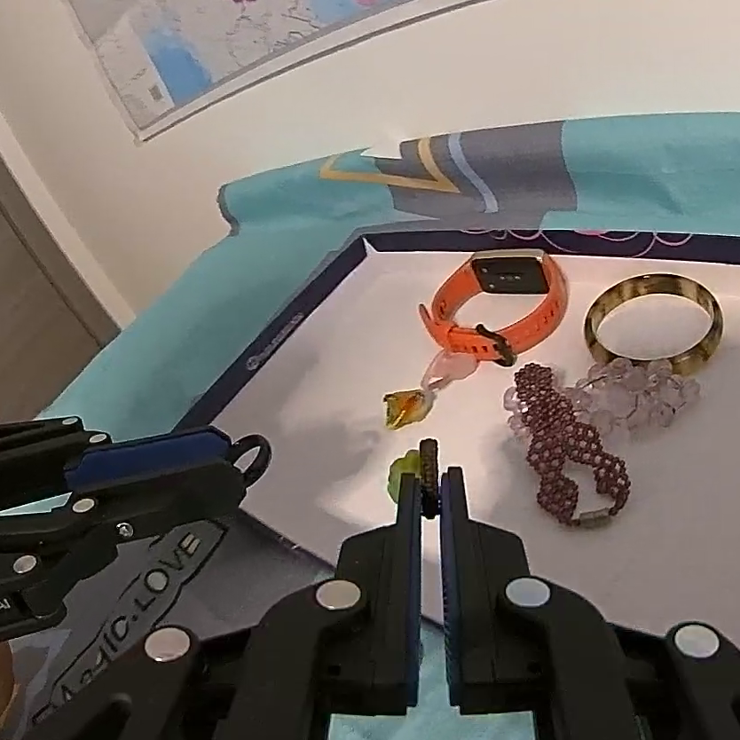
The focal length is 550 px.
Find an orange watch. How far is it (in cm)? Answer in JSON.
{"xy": [499, 271], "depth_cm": 27.5}
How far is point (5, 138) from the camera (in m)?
0.99
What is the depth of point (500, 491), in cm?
19.8
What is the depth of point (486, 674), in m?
0.07
